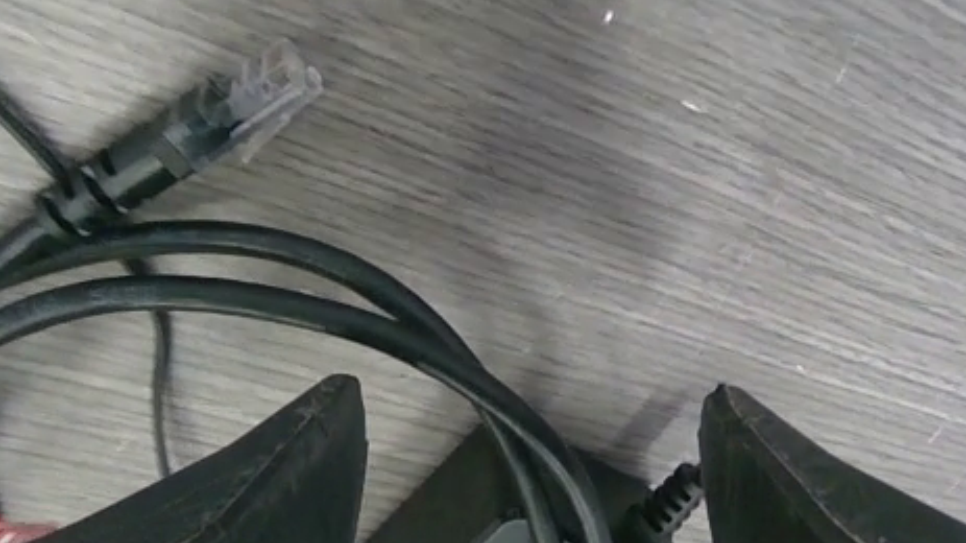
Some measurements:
**Question:** Let me know the length of the plug at (x=236, y=109). Report lengths in metres. A rough figure will do. Return JSON.
**Answer:** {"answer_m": 0.05}

**Question:** Estimate how far from the lens the plug at (x=236, y=109) is. Report lengths in metres. A rough figure will do. Return JSON.
**Answer:** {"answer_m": 0.13}

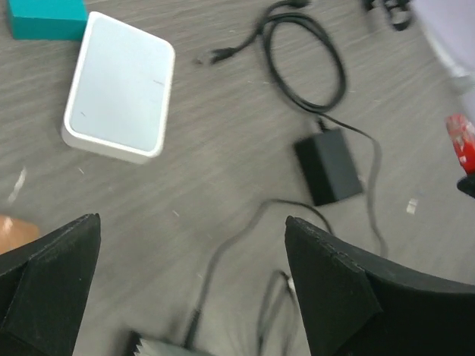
**Question:** Estimate how far from the lens the black power brick at (x=328, y=168) is. Report lengths in metres. A rough figure will do. Return JSON.
**Answer:** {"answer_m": 0.31}

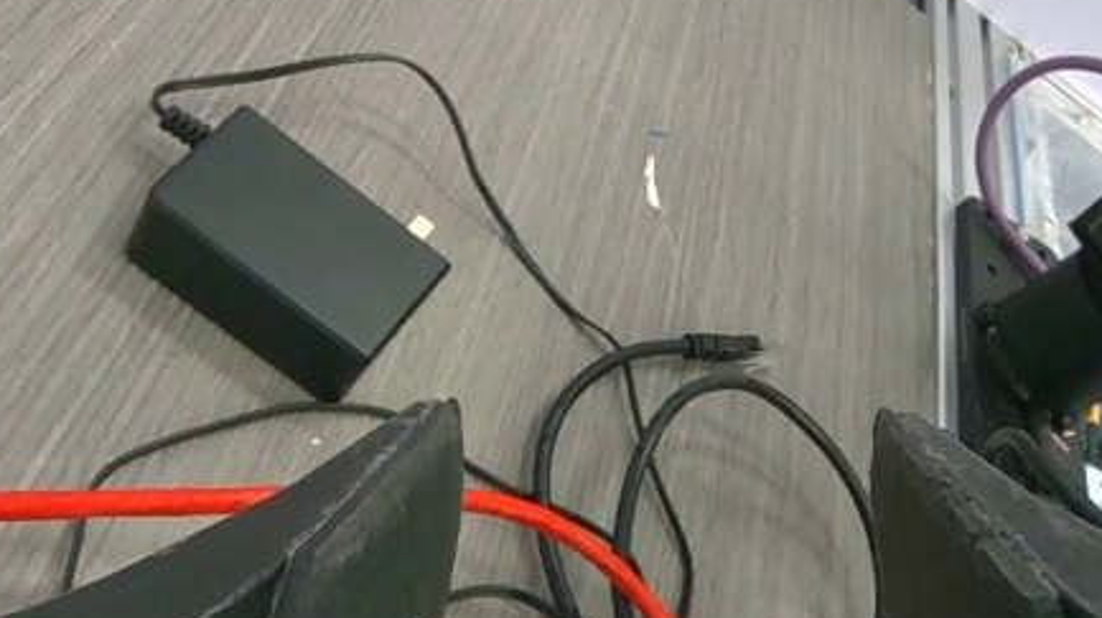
**Question:** Estimate how far from the lens the black power brick at (x=265, y=242) is. Report lengths in metres. A rough figure will do. Return JSON.
**Answer:** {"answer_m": 0.29}

